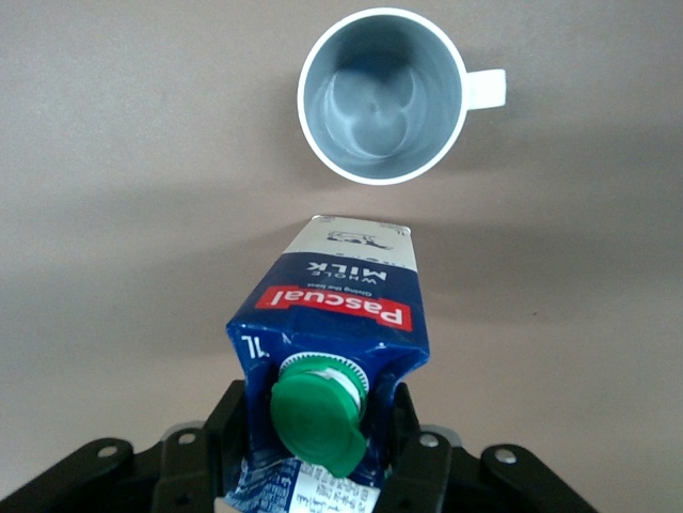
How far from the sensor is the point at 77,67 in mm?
290

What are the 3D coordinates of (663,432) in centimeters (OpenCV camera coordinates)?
(28.6, 15.4, 36.9)

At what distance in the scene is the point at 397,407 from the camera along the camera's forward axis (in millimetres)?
137

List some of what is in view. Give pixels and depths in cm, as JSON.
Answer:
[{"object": "milk", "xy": [332, 311], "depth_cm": 14.9}, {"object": "green cap", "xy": [317, 410], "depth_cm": 12.8}]

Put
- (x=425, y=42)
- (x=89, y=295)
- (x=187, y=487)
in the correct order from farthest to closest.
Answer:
(x=89, y=295) → (x=425, y=42) → (x=187, y=487)

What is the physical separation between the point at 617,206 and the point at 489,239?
0.315 feet

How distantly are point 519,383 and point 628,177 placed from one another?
18.5 cm

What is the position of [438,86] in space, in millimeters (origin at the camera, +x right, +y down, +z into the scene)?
(55, -104, 245)

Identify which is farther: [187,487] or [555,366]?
[555,366]

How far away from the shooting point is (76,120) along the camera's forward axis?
30.2 cm

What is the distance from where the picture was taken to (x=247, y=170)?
308 mm

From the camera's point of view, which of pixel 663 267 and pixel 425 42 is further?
pixel 663 267

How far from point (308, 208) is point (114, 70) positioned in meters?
0.17

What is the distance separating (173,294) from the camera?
343 mm

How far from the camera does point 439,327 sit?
0.34m

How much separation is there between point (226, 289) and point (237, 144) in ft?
0.38

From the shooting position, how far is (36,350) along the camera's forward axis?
1.204ft

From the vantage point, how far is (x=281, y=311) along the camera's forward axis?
0.15 metres
